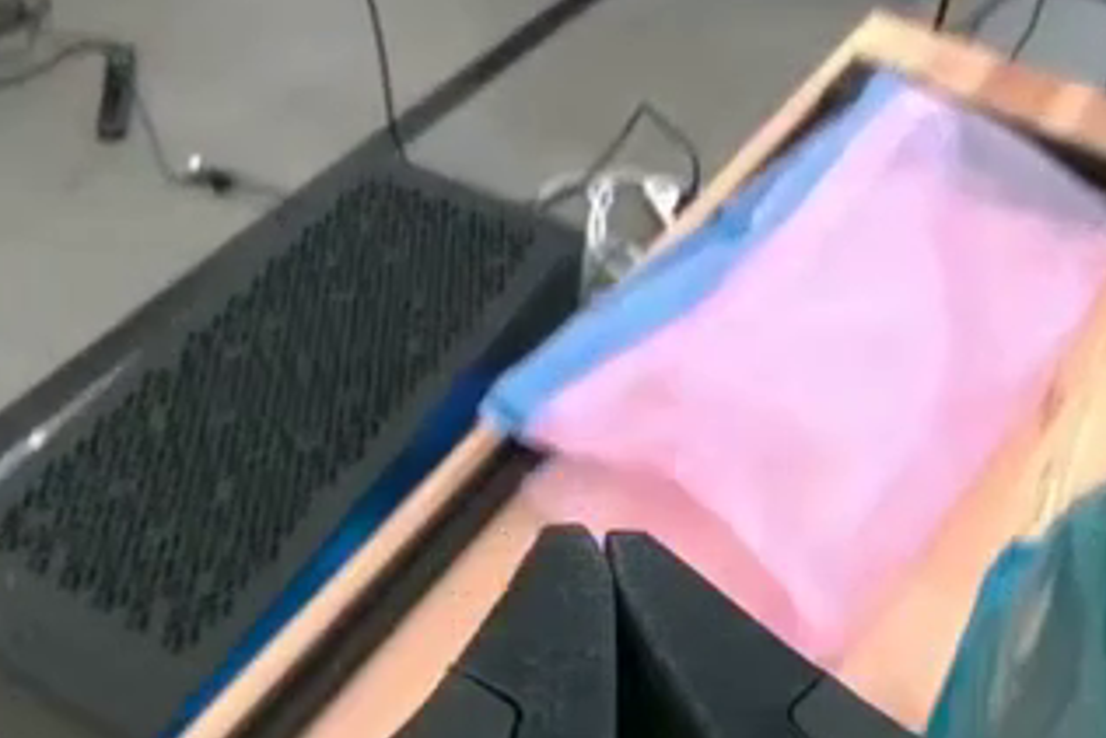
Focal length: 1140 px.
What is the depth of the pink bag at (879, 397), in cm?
63.3
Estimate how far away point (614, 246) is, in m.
1.925
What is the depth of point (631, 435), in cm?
58.2
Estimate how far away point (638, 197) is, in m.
2.012
